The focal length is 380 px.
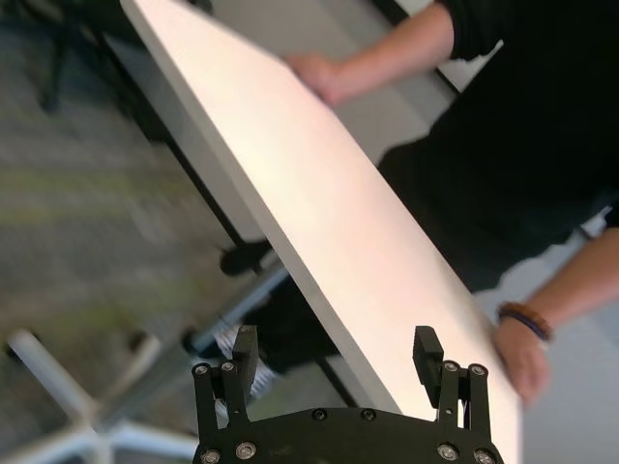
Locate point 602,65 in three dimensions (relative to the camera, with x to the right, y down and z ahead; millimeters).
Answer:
(416, -245, 541)

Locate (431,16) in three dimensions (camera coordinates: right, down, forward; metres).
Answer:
(0.205, -0.374, 0.644)

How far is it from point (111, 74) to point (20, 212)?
35.19 inches

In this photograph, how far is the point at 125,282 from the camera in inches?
46.14

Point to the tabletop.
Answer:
[328, 233]

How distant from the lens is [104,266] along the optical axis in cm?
115.0

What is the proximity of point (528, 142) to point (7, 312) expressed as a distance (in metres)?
1.16

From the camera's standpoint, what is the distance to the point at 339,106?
58.73 inches

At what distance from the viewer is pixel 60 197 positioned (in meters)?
1.17

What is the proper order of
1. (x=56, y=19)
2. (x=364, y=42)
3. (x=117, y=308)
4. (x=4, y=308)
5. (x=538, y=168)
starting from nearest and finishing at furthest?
1. (x=538, y=168)
2. (x=4, y=308)
3. (x=117, y=308)
4. (x=364, y=42)
5. (x=56, y=19)

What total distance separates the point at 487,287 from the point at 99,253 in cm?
107.7

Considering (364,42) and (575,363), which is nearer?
(575,363)

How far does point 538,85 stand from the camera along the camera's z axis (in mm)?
596

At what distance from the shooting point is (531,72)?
602 mm

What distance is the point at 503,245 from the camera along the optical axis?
2.256 ft

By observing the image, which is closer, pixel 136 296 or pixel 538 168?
pixel 538 168

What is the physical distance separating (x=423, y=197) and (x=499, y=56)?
27.3cm

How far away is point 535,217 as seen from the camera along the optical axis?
644 mm
